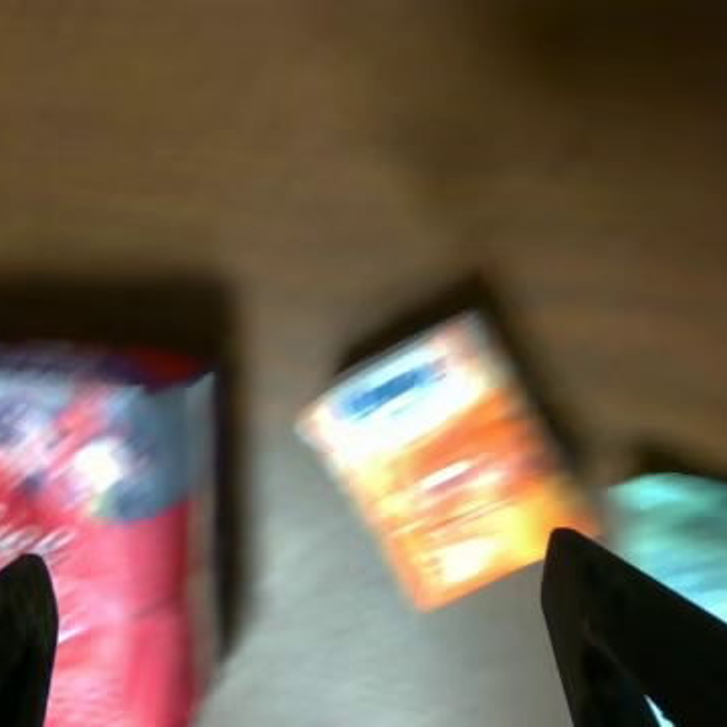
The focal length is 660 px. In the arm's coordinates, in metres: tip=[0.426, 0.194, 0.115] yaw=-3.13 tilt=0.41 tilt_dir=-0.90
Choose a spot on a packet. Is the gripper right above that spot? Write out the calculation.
Packet: pixel (427, 433)
Going straight down, the gripper lands at: (366, 447)
Offset right in the picture ≈ 0.016 m
Offset up in the picture ≈ 0.006 m
Picture right, in the arm's axes = (cos(yaw), sin(yaw)) = (cos(-3.13), sin(-3.13)) = (-1.000, -0.012)
Picture up, in the arm's axes = (-sin(yaw), cos(yaw)) = (0.012, -1.000)
Move = offset right × picture right + offset up × picture up = 0.016 × (-1.000, -0.012) + 0.006 × (0.012, -1.000) = (-0.016, -0.006) m
Target = tip + move = (0.426, 0.194) + (-0.016, -0.006) = (0.410, 0.188) m
Distance to move = √((-0.016)² + (-0.006)²) = 0.017 m
Lined up (within 0.02 m)? 0.017 < 0.02, so yes
